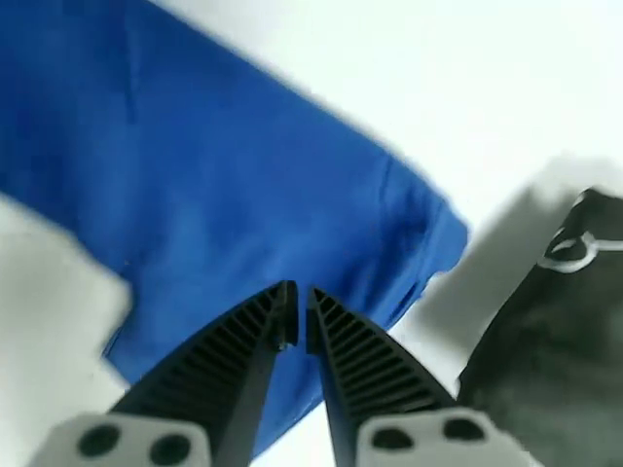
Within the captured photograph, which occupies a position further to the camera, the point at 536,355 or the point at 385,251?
the point at 385,251

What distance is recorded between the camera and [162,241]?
24.7 cm

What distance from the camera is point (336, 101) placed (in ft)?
0.823

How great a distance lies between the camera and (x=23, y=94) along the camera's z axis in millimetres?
230

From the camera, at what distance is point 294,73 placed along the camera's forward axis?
247 millimetres

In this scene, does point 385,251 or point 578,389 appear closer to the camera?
point 578,389

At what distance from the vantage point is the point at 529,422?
8.27 inches

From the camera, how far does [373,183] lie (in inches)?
10.13

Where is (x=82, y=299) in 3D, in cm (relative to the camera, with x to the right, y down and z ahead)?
(-13.4, 3.7, 24.7)

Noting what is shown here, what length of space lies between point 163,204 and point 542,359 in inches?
8.38

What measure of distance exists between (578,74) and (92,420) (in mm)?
301

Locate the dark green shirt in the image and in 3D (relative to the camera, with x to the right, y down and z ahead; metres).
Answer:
(555, 360), at (0.113, 0.061, 0.214)

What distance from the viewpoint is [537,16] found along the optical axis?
0.260m

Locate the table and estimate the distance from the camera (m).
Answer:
(487, 78), 0.260 m

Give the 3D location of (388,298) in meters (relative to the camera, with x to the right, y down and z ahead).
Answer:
(0.039, 0.037, 0.255)

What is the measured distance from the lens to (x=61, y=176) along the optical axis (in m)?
0.237

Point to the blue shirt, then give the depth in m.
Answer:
(195,174), 0.245 m

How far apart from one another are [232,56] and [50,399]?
220 millimetres

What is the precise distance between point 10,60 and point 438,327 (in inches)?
11.06
